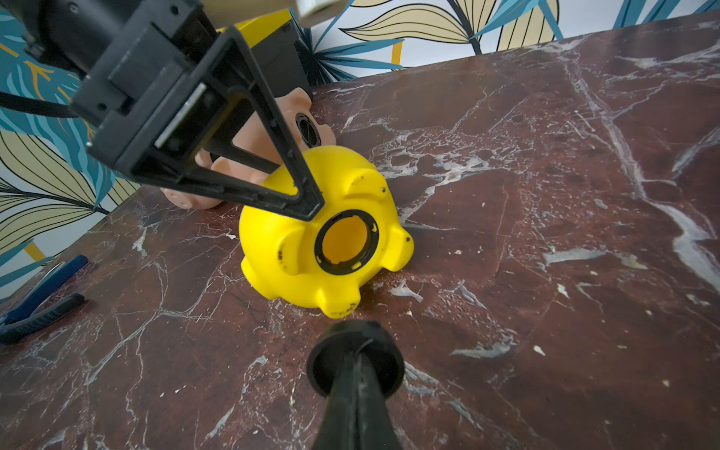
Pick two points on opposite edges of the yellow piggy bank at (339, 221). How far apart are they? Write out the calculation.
Real size ≈ 10.8 cm
Edges: (259, 292), (385, 181)
Size in pixels = √((385 - 259)² + (292 - 181)²) = 168 px
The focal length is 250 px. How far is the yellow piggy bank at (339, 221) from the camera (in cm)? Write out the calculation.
Distance from the camera = focal length × real size / size in pixels = 250 × 10.8 / 168 = 16.1 cm
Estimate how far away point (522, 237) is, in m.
0.189
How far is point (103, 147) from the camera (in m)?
0.089
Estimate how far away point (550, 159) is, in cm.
22.5
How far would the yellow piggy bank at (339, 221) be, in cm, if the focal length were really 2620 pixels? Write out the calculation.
Distance from the camera = focal length × real size / size in pixels = 2620 × 10.8 / 168 = 168.4 cm
